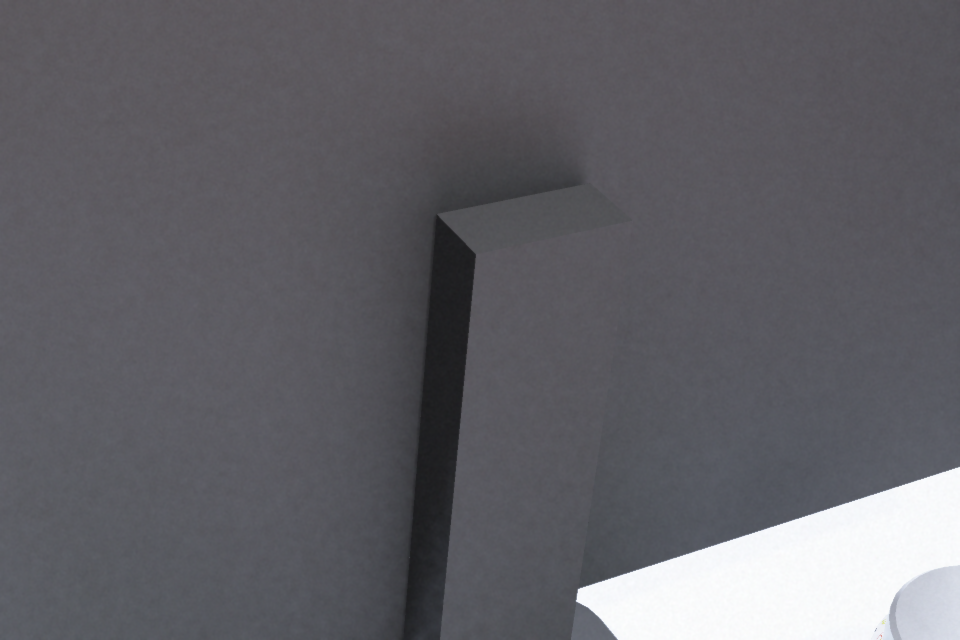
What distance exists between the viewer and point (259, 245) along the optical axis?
0.51 meters

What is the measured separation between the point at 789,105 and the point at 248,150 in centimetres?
19.4

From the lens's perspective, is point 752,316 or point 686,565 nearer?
point 752,316

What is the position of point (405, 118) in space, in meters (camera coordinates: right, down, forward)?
(-0.022, -0.058, 0.513)

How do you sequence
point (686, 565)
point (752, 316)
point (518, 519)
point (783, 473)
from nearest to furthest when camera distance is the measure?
1. point (518, 519)
2. point (752, 316)
3. point (783, 473)
4. point (686, 565)

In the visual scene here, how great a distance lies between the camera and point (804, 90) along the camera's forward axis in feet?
1.93

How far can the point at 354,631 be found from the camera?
619 millimetres

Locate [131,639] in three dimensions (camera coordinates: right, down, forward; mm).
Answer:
(-112, 103, 569)

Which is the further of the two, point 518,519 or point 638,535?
point 638,535

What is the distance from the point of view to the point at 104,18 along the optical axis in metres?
0.45

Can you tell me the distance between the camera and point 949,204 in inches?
25.84

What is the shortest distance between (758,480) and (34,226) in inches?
12.80

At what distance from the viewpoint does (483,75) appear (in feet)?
1.70

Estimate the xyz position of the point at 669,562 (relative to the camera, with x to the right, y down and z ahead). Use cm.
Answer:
(9.0, 11.5, 83.9)

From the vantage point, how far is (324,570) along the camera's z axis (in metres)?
0.59

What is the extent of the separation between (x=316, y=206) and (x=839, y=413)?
26.7 cm

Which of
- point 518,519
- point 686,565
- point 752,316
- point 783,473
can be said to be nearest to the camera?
point 518,519

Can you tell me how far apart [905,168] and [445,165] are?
193 mm

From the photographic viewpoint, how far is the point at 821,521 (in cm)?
87.4

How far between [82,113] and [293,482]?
0.512 feet

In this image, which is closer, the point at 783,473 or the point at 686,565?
the point at 783,473

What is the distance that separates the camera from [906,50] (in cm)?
60.1

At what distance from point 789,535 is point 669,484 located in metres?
0.22
